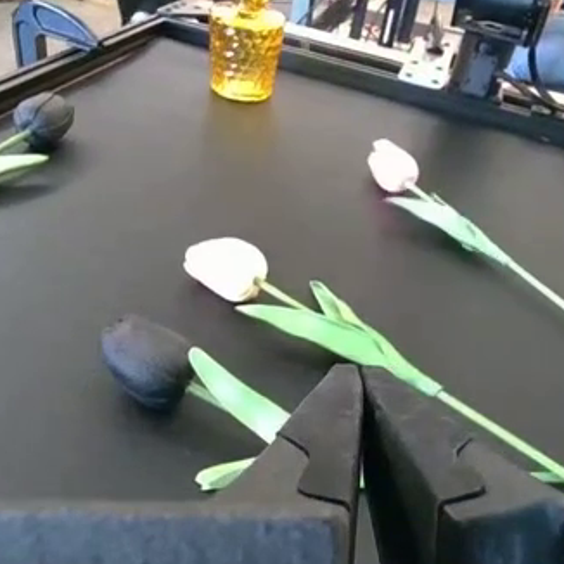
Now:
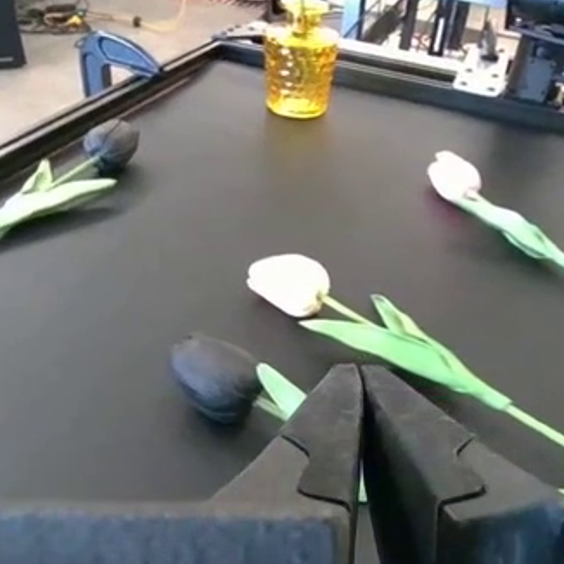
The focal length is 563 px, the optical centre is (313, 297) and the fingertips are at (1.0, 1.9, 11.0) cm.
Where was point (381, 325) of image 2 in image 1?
[319, 312]
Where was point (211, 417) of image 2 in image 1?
[144, 403]
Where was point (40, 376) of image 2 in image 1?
out of view
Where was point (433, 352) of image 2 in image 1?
[368, 338]
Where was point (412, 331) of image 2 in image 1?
[349, 317]
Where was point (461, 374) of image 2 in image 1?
[394, 360]
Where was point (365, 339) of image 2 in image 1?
[302, 326]
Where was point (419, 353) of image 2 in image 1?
[355, 340]
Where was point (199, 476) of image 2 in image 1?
[129, 463]
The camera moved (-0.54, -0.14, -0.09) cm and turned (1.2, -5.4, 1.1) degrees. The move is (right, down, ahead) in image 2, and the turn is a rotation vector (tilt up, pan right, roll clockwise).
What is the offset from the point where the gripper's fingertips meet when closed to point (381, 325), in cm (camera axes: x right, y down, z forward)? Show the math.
Match in image 1: (319, 312)
Lens distortion: small
With the camera's turn undone = (319, 312) rotated by (-1.2, 5.4, -1.1) degrees = (373, 323)
Shift in x = 373 - 381 = -8 px, too small to triangulate
Depth by eye ≈ 32.8 cm
Right of the camera = (x - centre x) · depth / focal length = (381 - 313) · 32.8 / 563 = 4.0 cm
Down from the camera = (y - centre y) · depth / focal length = (325 - 297) · 32.8 / 563 = 1.6 cm
From the fingertips = (right, down, depth) - fingertips = (4.0, 1.6, 32.8) - (1.0, 1.9, 11.0) = (3.0, -0.3, 21.8) cm
Between the fingers? no
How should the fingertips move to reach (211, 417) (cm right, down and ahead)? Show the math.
Match in image 1: (144, 403)
Lens distortion: small
With the camera's turn undone = (144, 403) rotated by (-1.2, 5.4, -1.1) degrees = (202, 415)
Shift in x = 202 - 211 = -9 px, too small to triangulate
Depth by eye ≈ 25.8 cm
Right of the camera = (x - centre x) · depth / focal length = (211 - 313) · 25.8 / 563 = -4.7 cm
Down from the camera = (y - centre y) · depth / focal length = (417 - 297) · 25.8 / 563 = 5.5 cm
From the fingertips = (right, down, depth) - fingertips = (-4.7, 5.5, 25.8) - (1.0, 1.9, 11.0) = (-5.7, 3.6, 14.8) cm
Between the fingers? no
